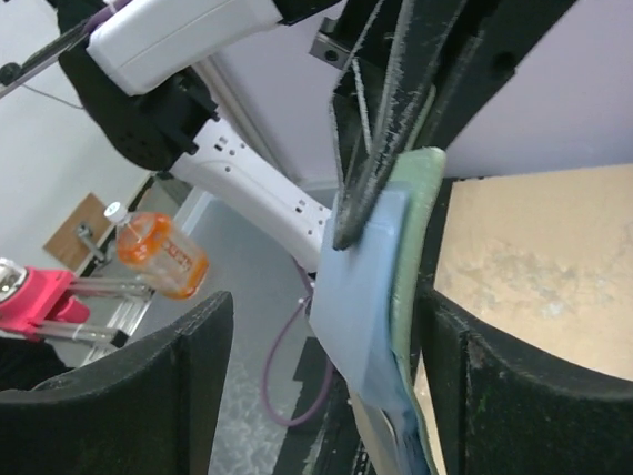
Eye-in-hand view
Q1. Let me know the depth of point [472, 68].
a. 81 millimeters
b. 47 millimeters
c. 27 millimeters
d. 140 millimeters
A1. d. 140 millimeters

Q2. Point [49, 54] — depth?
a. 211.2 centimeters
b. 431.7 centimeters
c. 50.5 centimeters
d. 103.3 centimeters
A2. d. 103.3 centimeters

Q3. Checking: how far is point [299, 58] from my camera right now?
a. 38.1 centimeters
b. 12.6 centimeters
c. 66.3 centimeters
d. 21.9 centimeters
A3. c. 66.3 centimeters

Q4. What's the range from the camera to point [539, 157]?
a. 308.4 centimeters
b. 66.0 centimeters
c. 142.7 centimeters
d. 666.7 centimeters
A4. b. 66.0 centimeters

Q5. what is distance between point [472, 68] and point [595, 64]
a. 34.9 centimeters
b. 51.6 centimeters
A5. b. 51.6 centimeters

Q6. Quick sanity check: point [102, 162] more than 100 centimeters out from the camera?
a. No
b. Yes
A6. b. Yes

